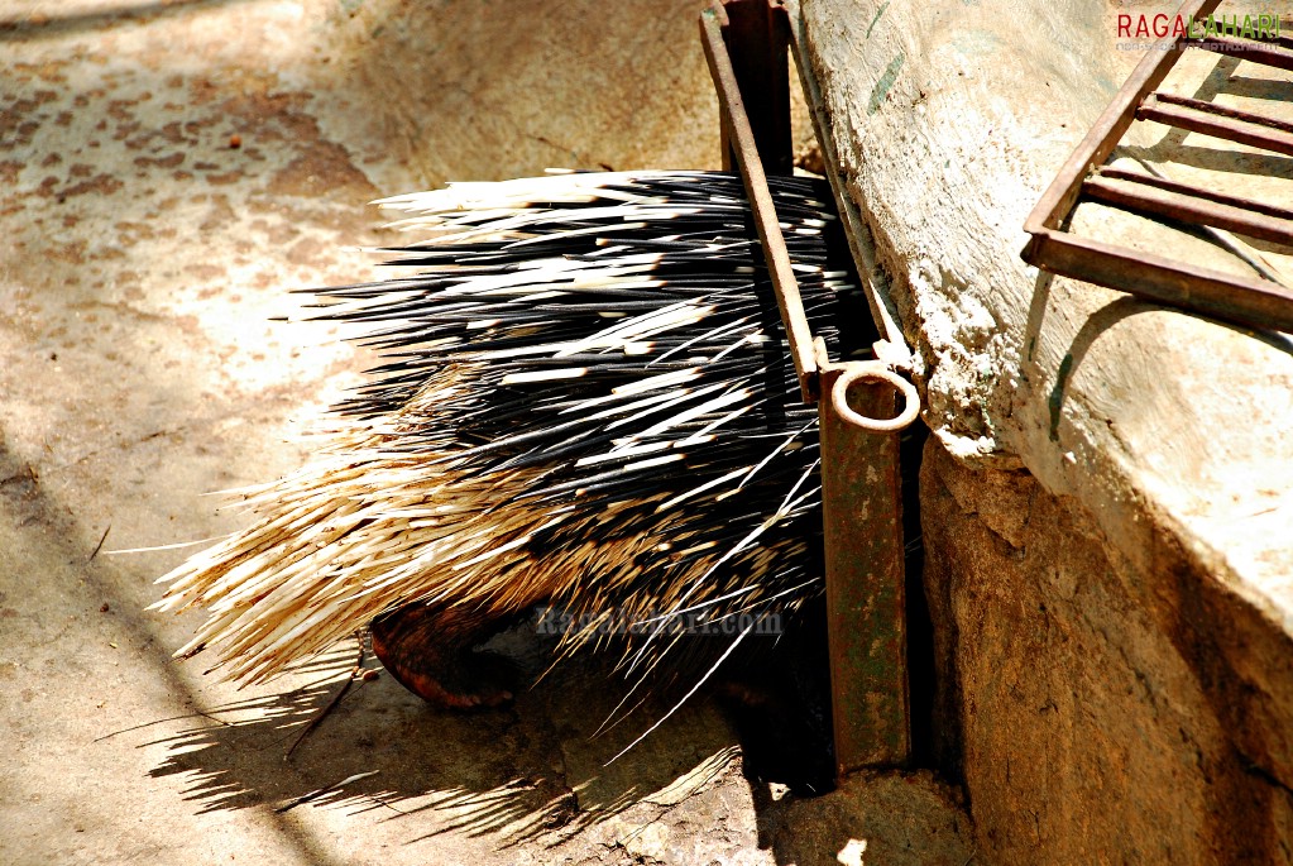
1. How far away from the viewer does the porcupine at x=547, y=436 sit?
The depth at the porcupine at x=547, y=436 is 112.7 cm.
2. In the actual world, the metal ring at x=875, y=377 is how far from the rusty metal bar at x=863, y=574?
Measured in 3D, the distance from the metal ring at x=875, y=377 to the rusty metal bar at x=863, y=574 is 15.9 cm.
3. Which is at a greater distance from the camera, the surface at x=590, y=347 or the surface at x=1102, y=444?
Seen from the camera, of the surface at x=590, y=347 and the surface at x=1102, y=444 the further one is the surface at x=590, y=347.
